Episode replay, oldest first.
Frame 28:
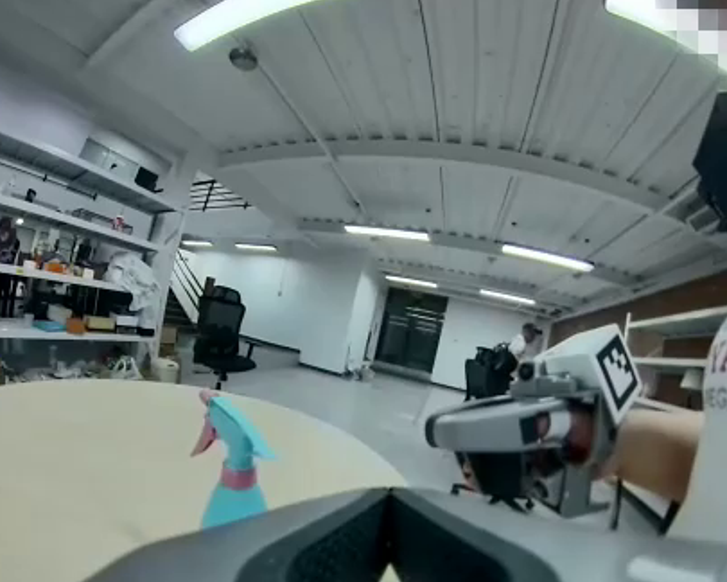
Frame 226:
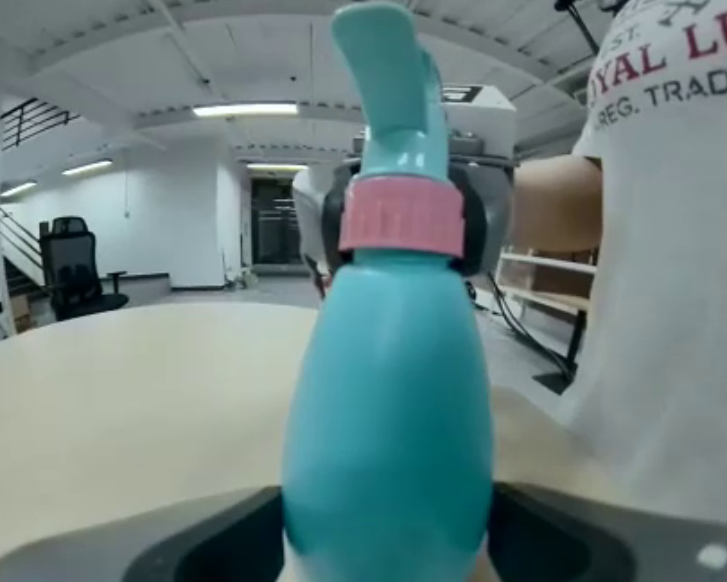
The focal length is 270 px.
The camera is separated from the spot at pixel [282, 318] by 0.52 m.
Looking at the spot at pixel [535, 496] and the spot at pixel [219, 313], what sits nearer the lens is the spot at pixel [535, 496].
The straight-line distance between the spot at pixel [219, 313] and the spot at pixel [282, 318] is 0.14 m.
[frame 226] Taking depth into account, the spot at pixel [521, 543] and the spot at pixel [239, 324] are 0.51 m apart.
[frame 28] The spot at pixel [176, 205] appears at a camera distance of 2.41 m.
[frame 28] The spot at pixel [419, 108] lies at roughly 2.10 m from the camera.
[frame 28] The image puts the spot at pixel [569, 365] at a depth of 0.18 m.
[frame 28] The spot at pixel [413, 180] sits 3.14 m from the camera.
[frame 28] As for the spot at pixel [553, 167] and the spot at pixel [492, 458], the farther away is the spot at pixel [553, 167].
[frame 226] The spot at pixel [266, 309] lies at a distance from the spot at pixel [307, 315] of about 0.10 m.
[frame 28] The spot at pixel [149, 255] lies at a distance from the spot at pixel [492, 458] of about 3.35 m.
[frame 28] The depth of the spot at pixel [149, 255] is 2.51 m.
